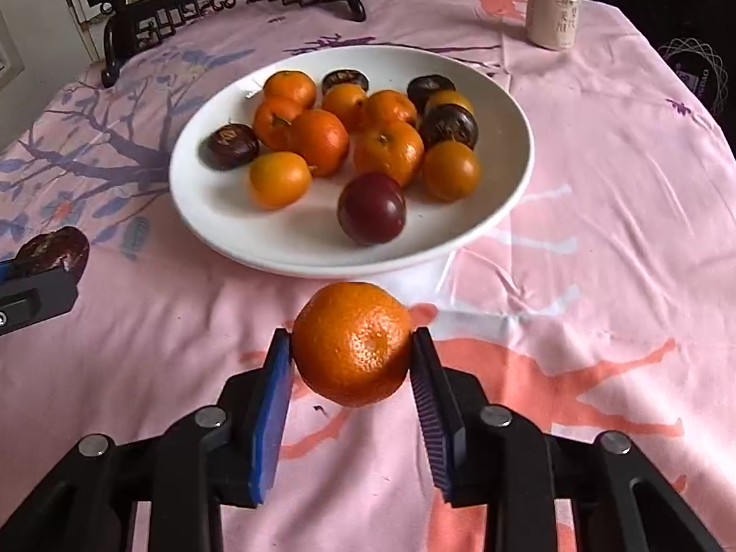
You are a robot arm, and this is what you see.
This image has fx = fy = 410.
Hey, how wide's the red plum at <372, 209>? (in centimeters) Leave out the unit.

3.8

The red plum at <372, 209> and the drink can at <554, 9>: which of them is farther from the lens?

drink can

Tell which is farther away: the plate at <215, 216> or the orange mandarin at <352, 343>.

plate

